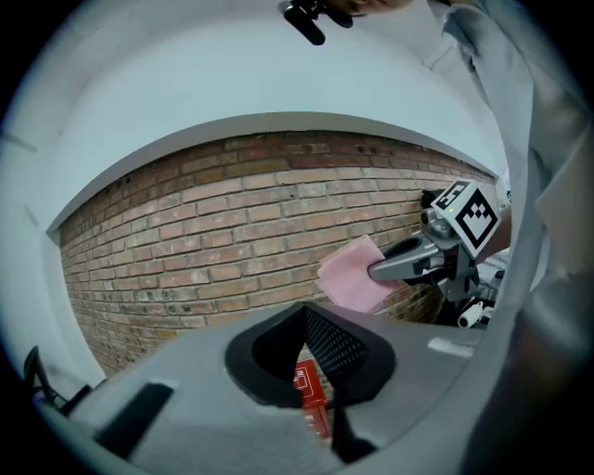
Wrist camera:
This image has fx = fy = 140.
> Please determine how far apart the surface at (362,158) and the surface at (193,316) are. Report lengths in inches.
about 37.6 inches
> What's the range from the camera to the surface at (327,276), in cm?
about 21.0 centimeters
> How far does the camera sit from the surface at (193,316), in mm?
about 418 millimeters
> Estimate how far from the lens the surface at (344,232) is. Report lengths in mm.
about 517 millimeters
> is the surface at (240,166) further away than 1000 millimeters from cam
no
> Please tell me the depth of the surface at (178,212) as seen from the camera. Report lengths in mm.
about 423 millimeters
